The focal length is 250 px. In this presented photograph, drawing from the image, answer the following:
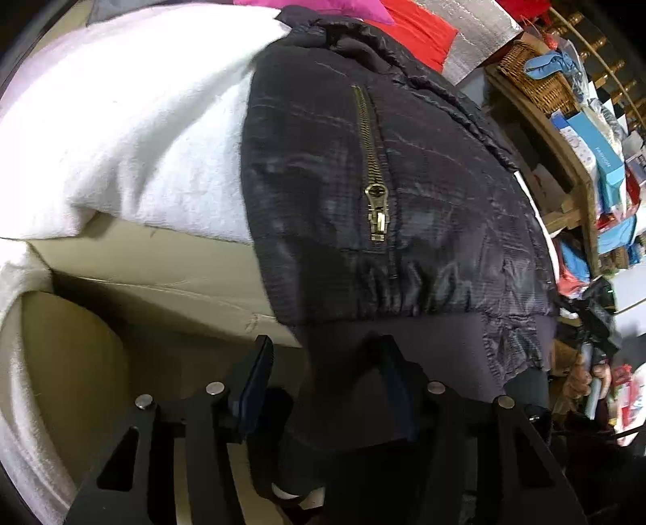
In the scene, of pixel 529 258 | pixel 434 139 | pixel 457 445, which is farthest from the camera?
pixel 529 258

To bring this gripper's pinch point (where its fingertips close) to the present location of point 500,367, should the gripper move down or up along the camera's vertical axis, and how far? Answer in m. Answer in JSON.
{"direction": "down", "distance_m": 0.041}

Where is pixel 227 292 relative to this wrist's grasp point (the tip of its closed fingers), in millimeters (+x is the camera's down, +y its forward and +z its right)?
(-23, 40, -67)

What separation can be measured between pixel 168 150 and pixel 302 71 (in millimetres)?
122

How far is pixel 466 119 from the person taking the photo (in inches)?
10.92

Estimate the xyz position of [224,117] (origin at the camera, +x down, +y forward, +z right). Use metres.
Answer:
(-0.113, 0.141, -0.069)

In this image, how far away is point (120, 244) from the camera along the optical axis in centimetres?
11.6

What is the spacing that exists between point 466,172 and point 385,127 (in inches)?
3.22

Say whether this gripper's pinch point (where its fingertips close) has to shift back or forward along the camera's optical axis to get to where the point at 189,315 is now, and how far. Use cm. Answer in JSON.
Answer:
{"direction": "forward", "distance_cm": 7.5}

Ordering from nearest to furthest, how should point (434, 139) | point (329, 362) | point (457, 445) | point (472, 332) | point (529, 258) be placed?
point (457, 445) < point (329, 362) < point (472, 332) < point (434, 139) < point (529, 258)

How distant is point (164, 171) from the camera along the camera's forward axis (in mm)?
116

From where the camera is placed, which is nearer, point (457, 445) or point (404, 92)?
point (457, 445)

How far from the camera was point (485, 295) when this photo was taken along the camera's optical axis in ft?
0.493

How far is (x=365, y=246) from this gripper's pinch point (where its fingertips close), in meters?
0.056

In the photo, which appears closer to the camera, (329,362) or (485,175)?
(329,362)

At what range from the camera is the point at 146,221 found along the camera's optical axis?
112mm

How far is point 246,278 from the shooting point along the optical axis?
16.4 centimetres

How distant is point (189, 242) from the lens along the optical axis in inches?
5.18

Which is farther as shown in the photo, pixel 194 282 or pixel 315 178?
pixel 194 282

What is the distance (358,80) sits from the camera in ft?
0.587

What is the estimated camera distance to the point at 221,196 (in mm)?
130

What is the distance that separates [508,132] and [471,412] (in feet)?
4.710

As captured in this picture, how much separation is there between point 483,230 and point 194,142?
0.213m

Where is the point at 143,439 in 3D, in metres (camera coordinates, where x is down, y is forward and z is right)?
(0.045, 0.044, -0.049)

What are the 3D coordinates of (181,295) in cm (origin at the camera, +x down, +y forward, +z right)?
(1.5, 16.6, -10.6)

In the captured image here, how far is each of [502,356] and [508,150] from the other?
40.4cm

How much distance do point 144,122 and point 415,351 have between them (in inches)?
8.74
